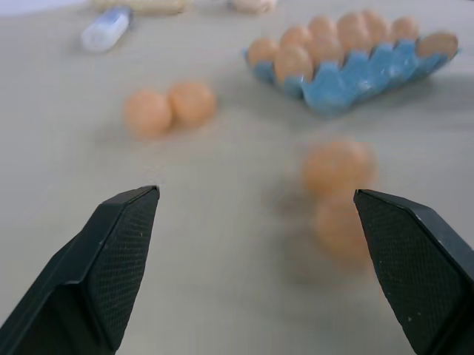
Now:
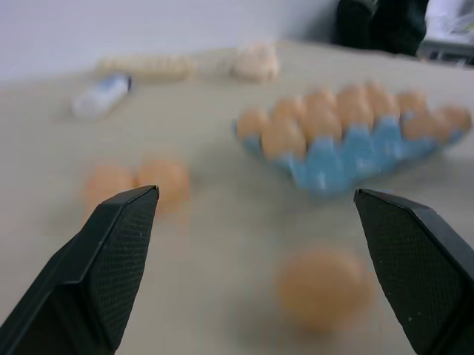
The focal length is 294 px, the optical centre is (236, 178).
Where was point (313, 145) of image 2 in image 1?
[320, 68]
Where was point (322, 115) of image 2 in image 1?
[327, 41]
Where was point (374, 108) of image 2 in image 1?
[373, 34]
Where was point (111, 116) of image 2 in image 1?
[119, 50]
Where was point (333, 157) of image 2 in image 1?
[337, 79]
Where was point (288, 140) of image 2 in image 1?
[298, 65]
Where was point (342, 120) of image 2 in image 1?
[344, 45]
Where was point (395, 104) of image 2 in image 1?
[391, 30]
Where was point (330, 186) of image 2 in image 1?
[335, 102]
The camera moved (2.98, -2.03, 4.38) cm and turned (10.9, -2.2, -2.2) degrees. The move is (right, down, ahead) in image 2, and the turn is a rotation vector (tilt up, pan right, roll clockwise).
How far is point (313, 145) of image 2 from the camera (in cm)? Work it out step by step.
Same point in image 1: (320, 68)
Lens distortion: small
Corrected for the turn = (320, 68) rotated by (-10.9, 2.2, 2.2) degrees = (331, 131)
Parallax in x = 331 − 313 = 18 px
Pixels from centre = 331 − 236 = 95 px
Depth = (focal length × move right − pixels from centre × move ahead) / parallax = (294 × 2.98 − 95 × 4.38) / 18 = (876.12 − 416.1) / 18 = 460.02 / 18 = 25.6 cm
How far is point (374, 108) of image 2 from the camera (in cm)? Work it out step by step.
Same point in image 1: (373, 34)
Lens distortion: small
Corrected for the turn = (373, 34) rotated by (-10.9, 2.2, 2.2) degrees = (381, 101)
Parallax in x = 381 − 374 = 7 px, too small to triangulate
Estimated depth ≈ 30.6 cm
